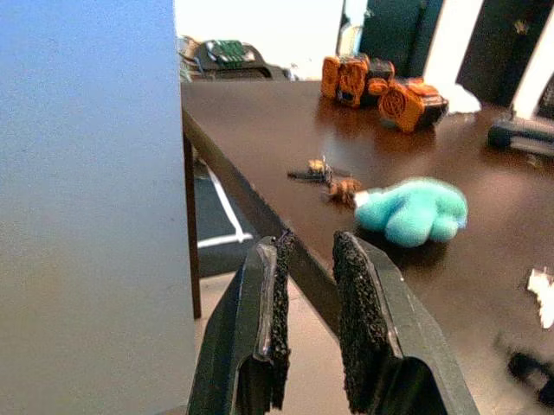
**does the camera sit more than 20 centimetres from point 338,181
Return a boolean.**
true

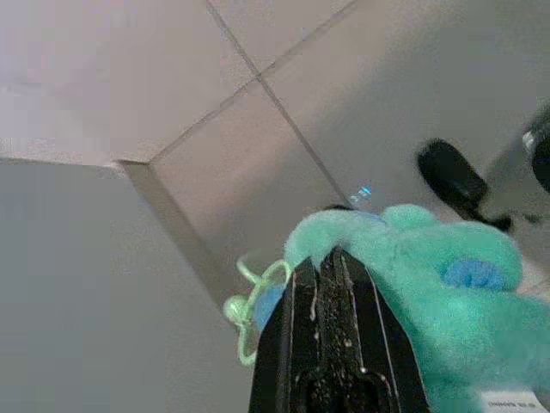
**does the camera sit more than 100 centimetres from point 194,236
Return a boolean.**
false

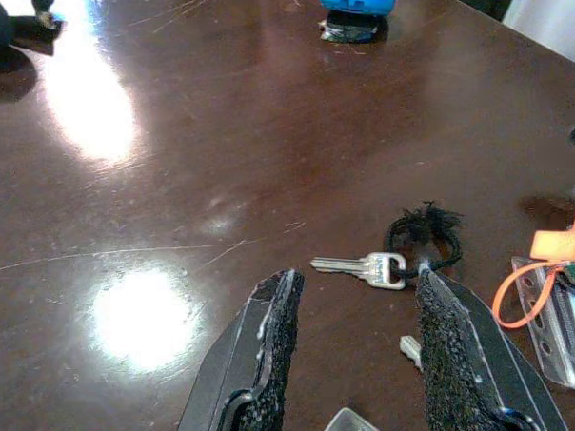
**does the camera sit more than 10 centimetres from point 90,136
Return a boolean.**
true

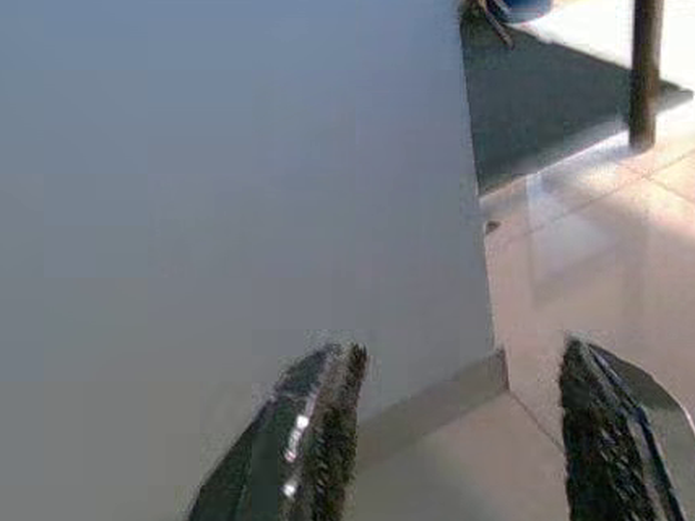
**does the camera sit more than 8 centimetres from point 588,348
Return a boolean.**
true

